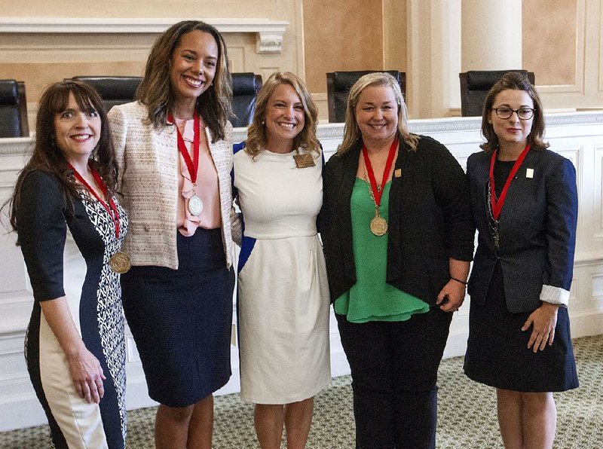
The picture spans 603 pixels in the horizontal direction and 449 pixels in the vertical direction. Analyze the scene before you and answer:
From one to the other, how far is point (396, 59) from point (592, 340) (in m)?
3.53

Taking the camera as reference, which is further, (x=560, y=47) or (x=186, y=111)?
(x=560, y=47)

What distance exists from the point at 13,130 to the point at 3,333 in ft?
4.00

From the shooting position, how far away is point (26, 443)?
312 cm

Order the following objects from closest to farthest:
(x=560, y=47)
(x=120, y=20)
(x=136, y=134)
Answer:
(x=136, y=134)
(x=120, y=20)
(x=560, y=47)

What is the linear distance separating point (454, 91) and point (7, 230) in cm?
407

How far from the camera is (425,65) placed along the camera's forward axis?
6.31 metres

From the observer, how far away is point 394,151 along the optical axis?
7.66ft

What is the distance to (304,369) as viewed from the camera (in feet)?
7.91

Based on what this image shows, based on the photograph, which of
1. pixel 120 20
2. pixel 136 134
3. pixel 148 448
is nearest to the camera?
pixel 136 134

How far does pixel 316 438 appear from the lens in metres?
3.04

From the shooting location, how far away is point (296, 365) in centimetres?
240

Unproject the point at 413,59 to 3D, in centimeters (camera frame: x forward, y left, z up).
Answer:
(641, -98, 145)

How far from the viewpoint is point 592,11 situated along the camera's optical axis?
6887 mm

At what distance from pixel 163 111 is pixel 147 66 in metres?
0.14

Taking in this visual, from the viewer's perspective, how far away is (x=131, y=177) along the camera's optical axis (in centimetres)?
212

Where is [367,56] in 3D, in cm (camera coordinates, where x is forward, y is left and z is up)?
(691, -62, 158)

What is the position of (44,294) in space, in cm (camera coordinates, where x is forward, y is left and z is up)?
(177, 62, -17)

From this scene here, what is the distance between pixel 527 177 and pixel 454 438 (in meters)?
1.30

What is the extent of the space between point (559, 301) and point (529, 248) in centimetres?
18

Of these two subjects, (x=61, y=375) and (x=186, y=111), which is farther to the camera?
(x=186, y=111)

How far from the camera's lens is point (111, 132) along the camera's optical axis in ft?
6.57

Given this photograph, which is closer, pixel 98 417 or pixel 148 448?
pixel 98 417
